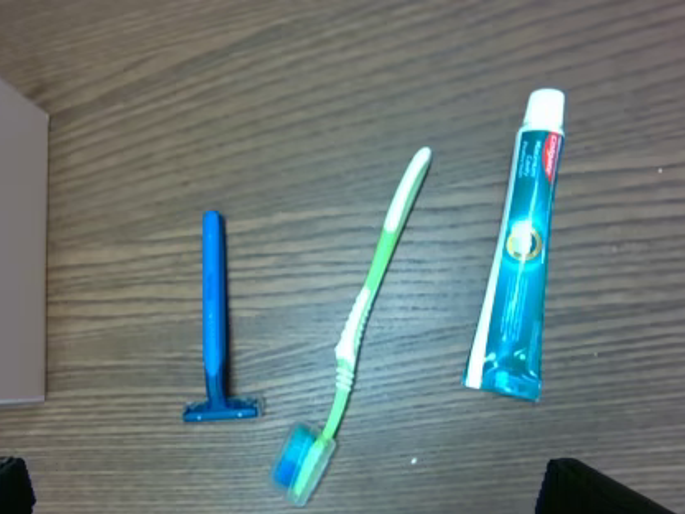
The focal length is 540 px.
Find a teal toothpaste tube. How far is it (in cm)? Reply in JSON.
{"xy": [503, 371], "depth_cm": 24.4}
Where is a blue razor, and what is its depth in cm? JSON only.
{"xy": [221, 409], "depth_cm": 27.2}
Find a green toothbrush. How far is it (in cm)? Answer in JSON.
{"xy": [308, 450], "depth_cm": 25.8}
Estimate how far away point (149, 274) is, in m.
0.31
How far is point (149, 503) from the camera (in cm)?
28.4
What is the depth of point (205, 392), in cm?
28.8
